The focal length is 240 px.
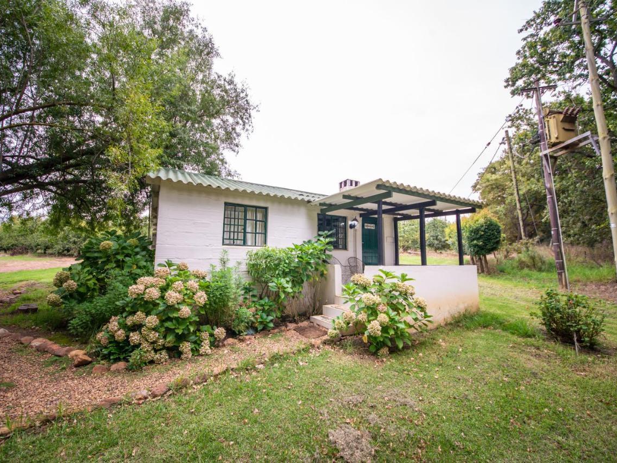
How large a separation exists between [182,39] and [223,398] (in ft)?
42.4

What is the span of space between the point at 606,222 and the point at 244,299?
12.8 meters

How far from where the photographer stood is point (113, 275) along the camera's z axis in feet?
14.4

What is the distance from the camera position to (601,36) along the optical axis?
28.9 ft

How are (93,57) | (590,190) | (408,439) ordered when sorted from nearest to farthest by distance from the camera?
1. (408,439)
2. (93,57)
3. (590,190)

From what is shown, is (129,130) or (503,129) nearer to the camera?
(129,130)

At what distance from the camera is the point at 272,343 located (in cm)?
432

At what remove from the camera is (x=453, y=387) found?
3.08m

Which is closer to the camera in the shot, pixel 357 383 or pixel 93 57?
pixel 357 383

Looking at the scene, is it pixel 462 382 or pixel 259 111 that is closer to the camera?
pixel 462 382

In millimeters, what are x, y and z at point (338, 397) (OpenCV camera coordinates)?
(335, 1902, 2772)

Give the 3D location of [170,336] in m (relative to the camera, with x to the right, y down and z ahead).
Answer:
(-2.10, 1.59, 3.56)

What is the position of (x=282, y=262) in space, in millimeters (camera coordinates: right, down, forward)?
(-598, 680, 5280)

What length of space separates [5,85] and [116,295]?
4.77 metres

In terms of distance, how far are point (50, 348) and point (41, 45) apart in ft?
18.4

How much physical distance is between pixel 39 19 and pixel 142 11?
23.4 ft

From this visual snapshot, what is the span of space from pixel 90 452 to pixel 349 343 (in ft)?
11.4

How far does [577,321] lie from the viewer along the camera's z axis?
4.25 m

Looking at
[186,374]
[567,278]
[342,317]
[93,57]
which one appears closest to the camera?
[186,374]

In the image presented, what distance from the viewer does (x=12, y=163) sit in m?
5.31

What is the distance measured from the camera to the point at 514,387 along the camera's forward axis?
310 cm

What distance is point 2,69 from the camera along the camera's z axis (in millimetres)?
4459

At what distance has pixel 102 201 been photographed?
22.6ft
